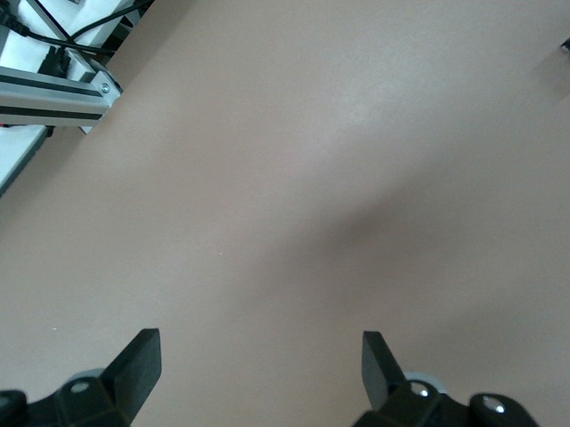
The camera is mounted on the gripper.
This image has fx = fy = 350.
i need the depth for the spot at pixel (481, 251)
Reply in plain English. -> The spot at pixel (481, 251) is at a depth of 37.6 centimetres.
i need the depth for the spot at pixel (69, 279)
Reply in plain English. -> The picture puts the spot at pixel (69, 279) at a depth of 51.0 centimetres.
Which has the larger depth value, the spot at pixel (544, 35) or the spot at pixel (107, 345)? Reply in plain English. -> Of the spot at pixel (544, 35) and the spot at pixel (107, 345), the one farther from the camera is the spot at pixel (107, 345).
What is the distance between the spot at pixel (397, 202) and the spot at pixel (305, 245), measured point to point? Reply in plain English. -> Going straight from the spot at pixel (397, 202) to the spot at pixel (305, 245) covers 11.9 centimetres.
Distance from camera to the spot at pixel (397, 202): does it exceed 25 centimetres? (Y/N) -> Y
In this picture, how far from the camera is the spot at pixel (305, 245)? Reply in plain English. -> From the look of it, the spot at pixel (305, 245) is 41.9 centimetres from the camera.
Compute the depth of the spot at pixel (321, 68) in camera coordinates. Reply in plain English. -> The spot at pixel (321, 68) lies at roughly 37.0 centimetres from the camera.
